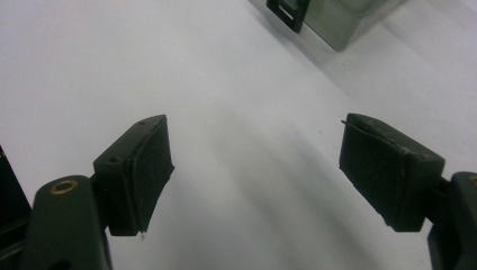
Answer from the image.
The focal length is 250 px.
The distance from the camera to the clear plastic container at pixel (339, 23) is 12cm.
